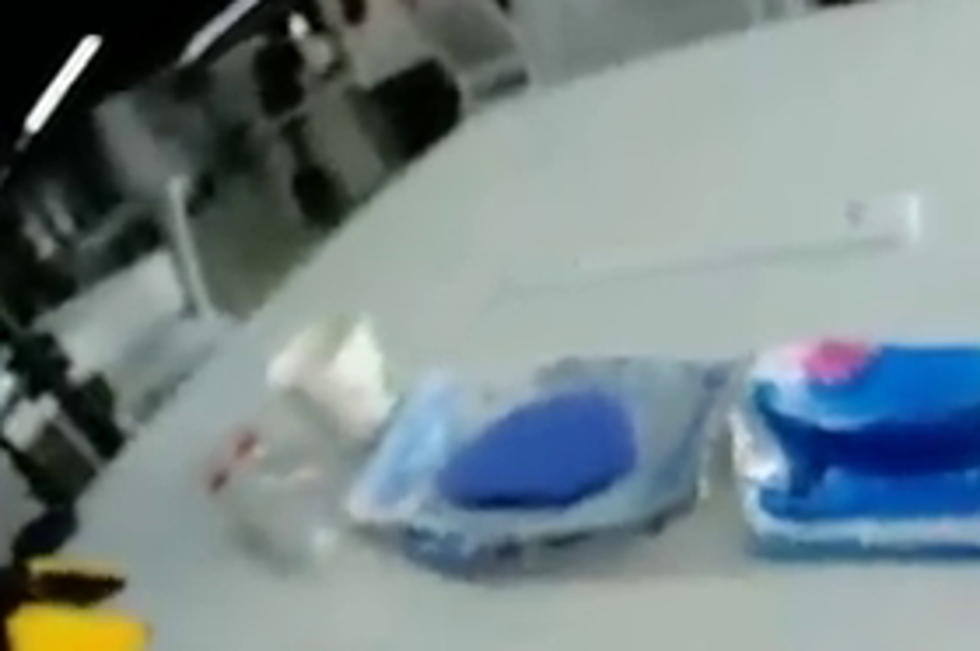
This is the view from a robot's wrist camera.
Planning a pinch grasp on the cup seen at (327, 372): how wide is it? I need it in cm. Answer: 6 cm
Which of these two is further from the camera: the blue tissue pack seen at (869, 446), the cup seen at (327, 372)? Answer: the cup
